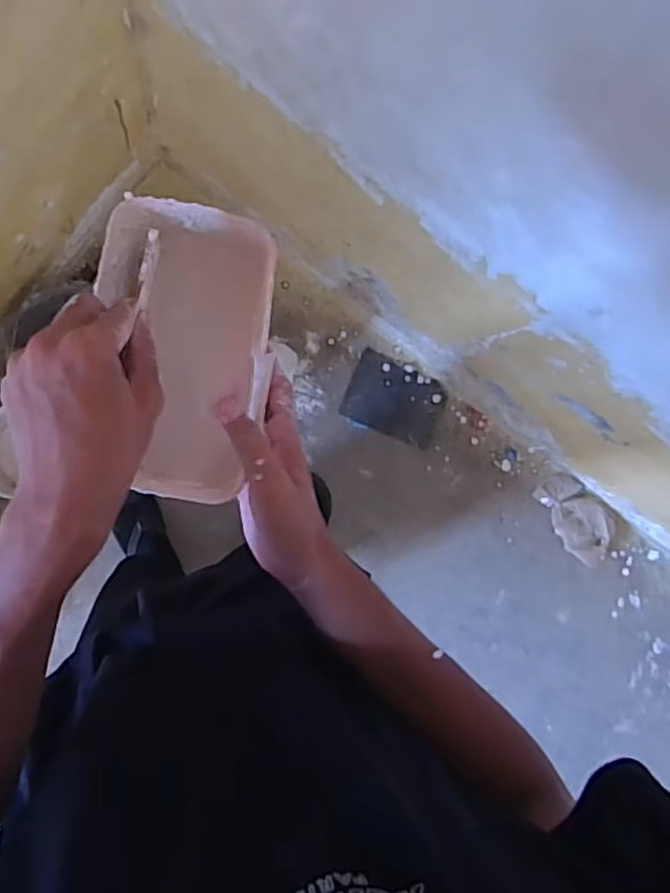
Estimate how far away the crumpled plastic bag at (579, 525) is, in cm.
158.4
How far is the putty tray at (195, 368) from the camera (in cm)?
46.1
